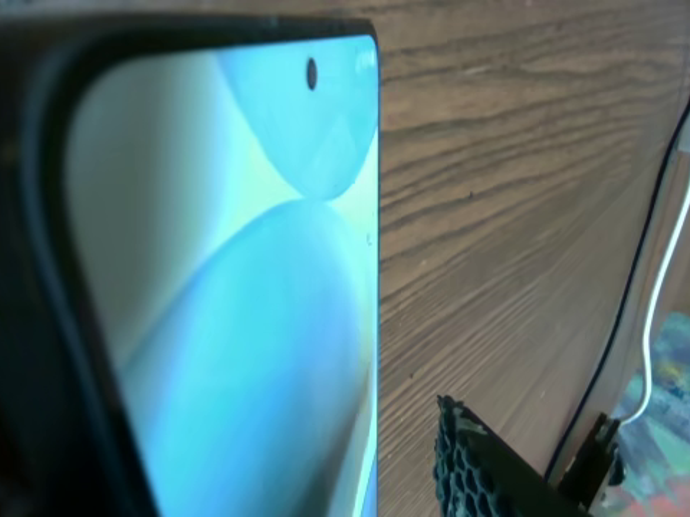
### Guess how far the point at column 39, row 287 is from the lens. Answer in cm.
Estimated at 5.2 cm.

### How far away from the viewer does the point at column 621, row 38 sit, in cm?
About 19.5 cm from the camera.

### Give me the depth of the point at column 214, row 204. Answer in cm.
The camera is 6.5 cm from the point at column 214, row 204.

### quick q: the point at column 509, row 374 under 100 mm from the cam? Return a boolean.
false

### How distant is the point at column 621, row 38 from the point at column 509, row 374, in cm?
About 15.5 cm.

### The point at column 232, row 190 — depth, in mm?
The point at column 232, row 190 sits about 67 mm away.

